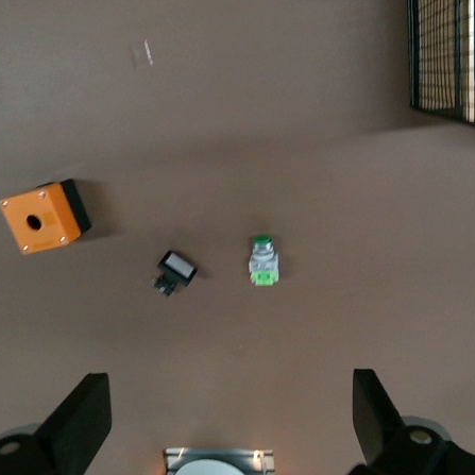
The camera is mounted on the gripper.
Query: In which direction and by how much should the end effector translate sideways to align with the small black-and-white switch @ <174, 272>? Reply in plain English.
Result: The side-to-side move that centers the gripper on the small black-and-white switch @ <174, 272> is 4.3 in left.
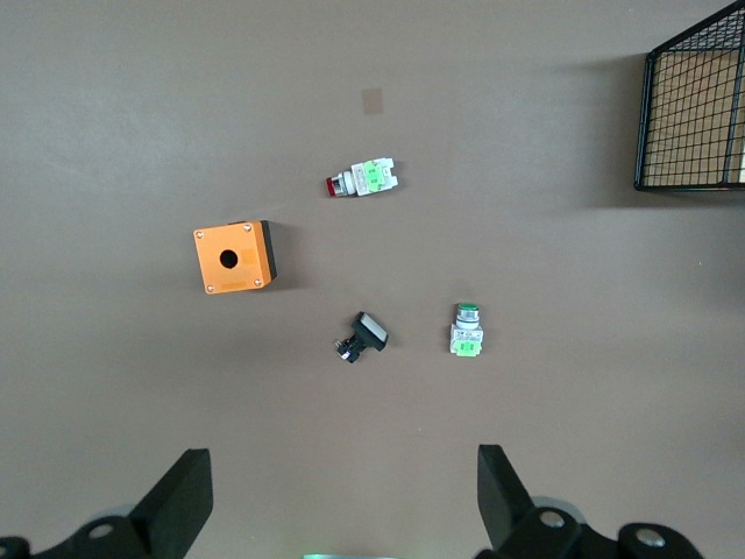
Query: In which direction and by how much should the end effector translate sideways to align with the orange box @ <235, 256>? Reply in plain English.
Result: The side-to-side move that centers the gripper on the orange box @ <235, 256> is 6.1 in left.
